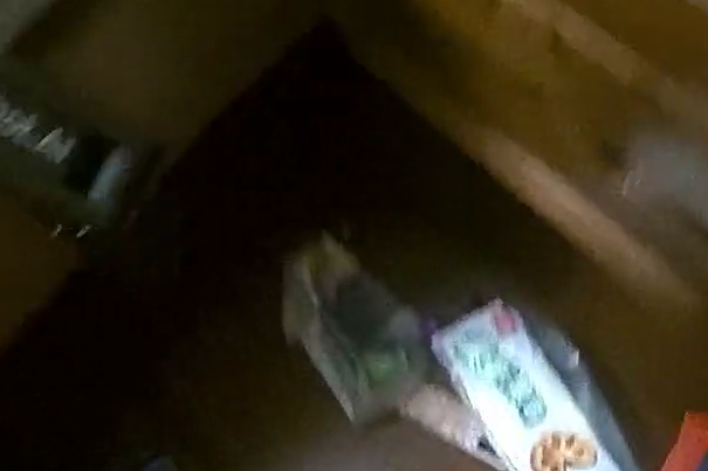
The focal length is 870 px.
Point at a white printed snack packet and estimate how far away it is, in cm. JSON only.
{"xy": [554, 456], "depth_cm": 48.5}
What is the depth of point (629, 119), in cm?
31.3
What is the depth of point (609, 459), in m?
0.482
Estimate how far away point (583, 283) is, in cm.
57.5
